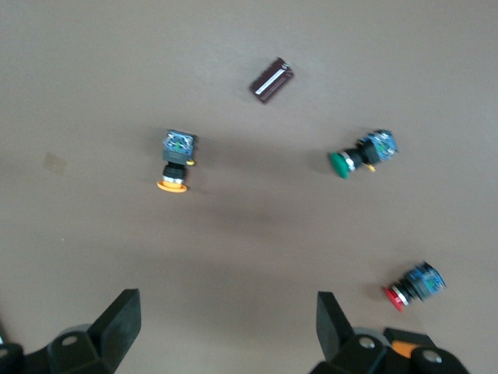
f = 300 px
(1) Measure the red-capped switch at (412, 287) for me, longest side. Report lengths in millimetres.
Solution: Tip to tip, the red-capped switch at (412, 287) measures about 79 mm.
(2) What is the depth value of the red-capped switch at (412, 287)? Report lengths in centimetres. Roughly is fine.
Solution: The red-capped switch at (412, 287) is at a depth of 44 cm.
